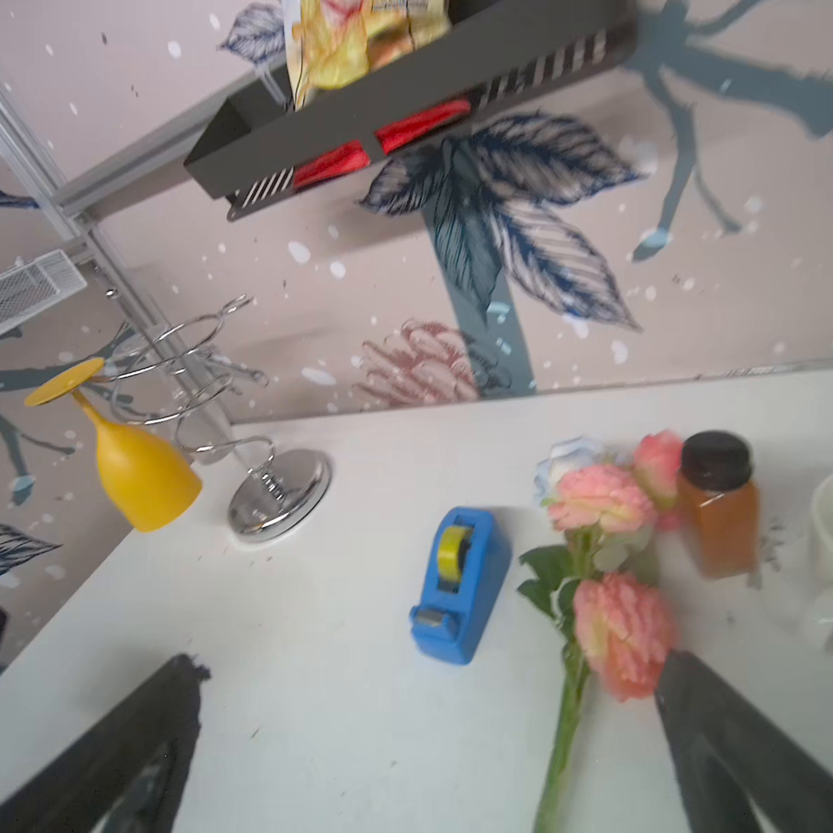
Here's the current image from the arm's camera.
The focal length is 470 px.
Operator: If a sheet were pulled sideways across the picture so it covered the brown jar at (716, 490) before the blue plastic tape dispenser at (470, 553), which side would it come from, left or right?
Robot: Right
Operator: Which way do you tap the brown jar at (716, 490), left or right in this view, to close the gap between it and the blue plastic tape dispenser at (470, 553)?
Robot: Left
